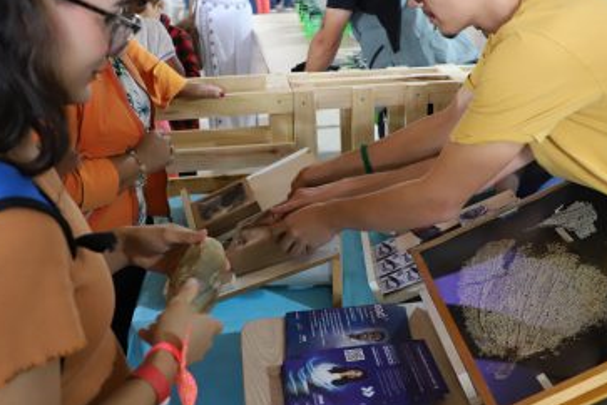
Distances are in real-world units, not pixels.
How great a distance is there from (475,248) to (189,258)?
19.3 inches

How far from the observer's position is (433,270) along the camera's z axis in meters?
1.16

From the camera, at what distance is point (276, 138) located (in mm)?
2189

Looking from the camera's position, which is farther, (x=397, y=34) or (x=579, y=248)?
(x=397, y=34)

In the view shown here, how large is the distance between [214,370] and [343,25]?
6.66ft

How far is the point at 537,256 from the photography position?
42.9 inches

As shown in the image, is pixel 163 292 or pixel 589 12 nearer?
pixel 589 12

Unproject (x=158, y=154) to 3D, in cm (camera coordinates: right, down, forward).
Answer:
(-34, -11, 169)

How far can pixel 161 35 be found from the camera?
269 centimetres

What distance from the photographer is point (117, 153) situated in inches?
65.4

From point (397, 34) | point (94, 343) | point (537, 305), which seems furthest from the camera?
point (397, 34)

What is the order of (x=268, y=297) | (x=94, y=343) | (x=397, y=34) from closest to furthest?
(x=94, y=343)
(x=268, y=297)
(x=397, y=34)

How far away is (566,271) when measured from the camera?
104 cm

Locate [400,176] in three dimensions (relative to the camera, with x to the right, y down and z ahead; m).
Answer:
(0.23, -0.06, 1.65)

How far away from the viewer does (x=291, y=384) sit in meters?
1.11

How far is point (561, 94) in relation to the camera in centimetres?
116

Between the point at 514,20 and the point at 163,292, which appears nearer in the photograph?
the point at 514,20

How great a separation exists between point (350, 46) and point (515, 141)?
19.2ft

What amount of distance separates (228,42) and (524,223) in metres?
3.97

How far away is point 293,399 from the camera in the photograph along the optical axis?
1.08 meters

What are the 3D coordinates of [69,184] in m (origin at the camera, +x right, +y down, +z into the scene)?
(-0.48, -0.04, 1.48)

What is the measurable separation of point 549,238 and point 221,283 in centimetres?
55

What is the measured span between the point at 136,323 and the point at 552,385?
0.91 m
